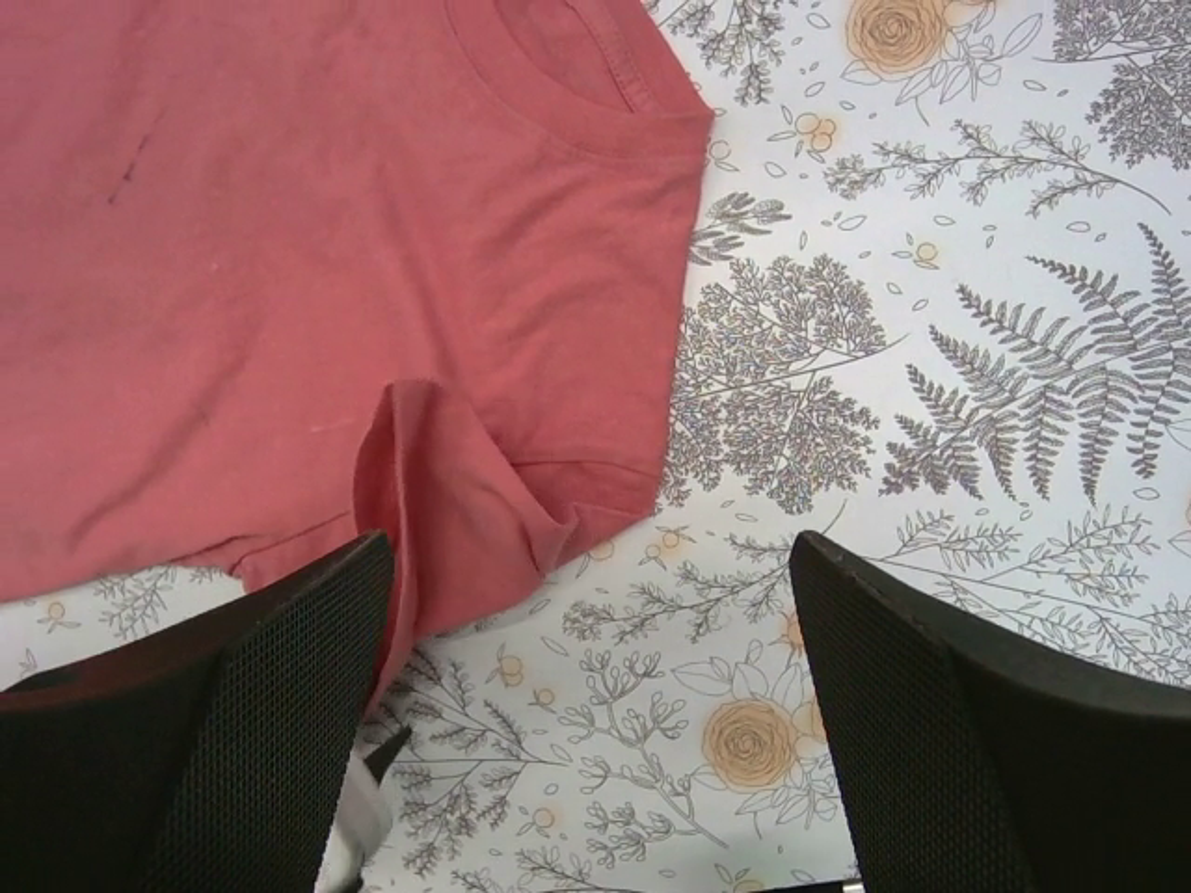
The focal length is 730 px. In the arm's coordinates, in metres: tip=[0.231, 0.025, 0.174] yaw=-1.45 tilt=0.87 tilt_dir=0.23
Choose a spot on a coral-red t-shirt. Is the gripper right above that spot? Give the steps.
Coral-red t-shirt: pixel (291, 218)
Spot straight below the gripper: (645, 497)
Offset right in the picture ≈ -0.159 m
Offset up in the picture ≈ 0.125 m
Picture right, in the arm's axes = (cos(yaw), sin(yaw)) = (cos(-1.45), sin(-1.45)) = (0.121, -0.993)
Picture up, in the arm's axes = (-sin(yaw), cos(yaw)) = (0.993, 0.121)
Move = offset right * picture right + offset up * picture up = -0.159 * (0.121, -0.993) + 0.125 * (0.993, 0.121) = (0.105, 0.173) m
Goal = tip + move = (0.231, 0.025) + (0.105, 0.173) = (0.336, 0.198) m
Distance to move = sqrt(0.105^2 + 0.173^2) = 0.202 m
Lined up (within 0.02 m)? 0.202 >= 0.02, so no
